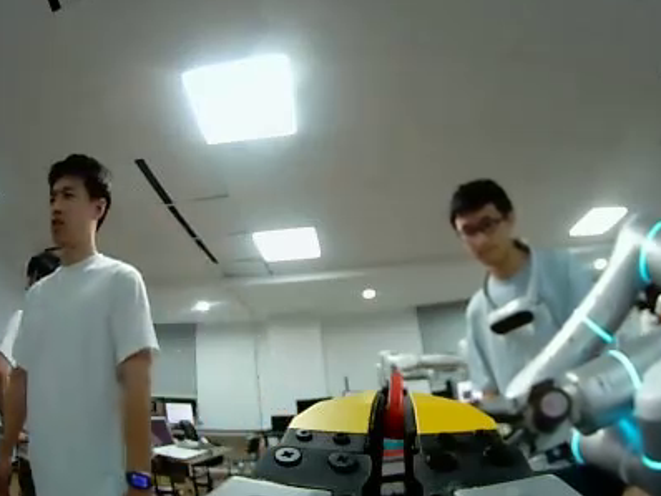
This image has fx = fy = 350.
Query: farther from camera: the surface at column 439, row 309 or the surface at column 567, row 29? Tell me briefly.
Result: The surface at column 439, row 309.
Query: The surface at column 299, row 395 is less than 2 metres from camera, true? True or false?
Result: False
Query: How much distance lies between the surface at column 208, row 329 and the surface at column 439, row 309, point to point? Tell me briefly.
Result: Roughly 3.57 metres in a straight line.
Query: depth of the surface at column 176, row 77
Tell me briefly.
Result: Close to 1.63 metres.
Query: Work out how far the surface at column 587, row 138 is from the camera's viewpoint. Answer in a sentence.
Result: The camera is 2.11 metres from the surface at column 587, row 138.
